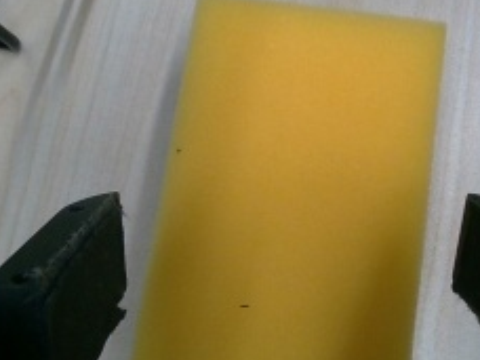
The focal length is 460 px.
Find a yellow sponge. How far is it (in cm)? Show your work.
Location: (274, 342)
Edges: (163, 200), (422, 233)
Apparent span = sqrt((422 - 163)^2 + (233 - 200)^2) = 261 px
Actual span ≈ 6.7 cm
Depth = focal length * actual span / apparent span = 460 * 6.7 / 261 = 11.8 cm
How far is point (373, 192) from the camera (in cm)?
11.8
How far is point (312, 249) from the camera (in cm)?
11.6
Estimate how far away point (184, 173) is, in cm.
12.0
